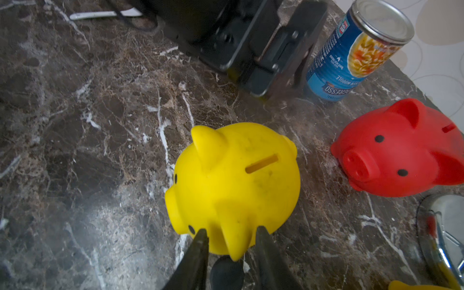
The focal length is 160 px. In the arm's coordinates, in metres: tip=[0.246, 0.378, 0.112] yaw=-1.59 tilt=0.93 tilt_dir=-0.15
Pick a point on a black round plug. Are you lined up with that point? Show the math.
Black round plug: at (227, 273)
Going straight down, the gripper lands at: (232, 236)
Offset right in the picture: about 0.014 m (measured parallel to the ground, though from here the point appears left of the landing spot)
Offset up in the picture: about -0.034 m
Picture right, in the arm's axes = (cos(yaw), sin(yaw)) = (cos(-1.59), sin(-1.59)) = (-0.019, -1.000)
Picture up, in the arm's axes = (-sin(yaw), cos(yaw)) = (1.000, -0.019)
Move = offset right * picture right + offset up * picture up = 0.014 * (-0.019, -1.000) + (-0.034) * (1.000, -0.019) = (-0.034, -0.013) m
Target = tip + move = (0.246, 0.378) + (-0.034, -0.013) = (0.212, 0.365) m
Length of the move = sqrt((-0.034)^2 + (-0.013)^2) = 0.036 m
Lined up (within 0.02 m)? 0.036 >= 0.02, so no
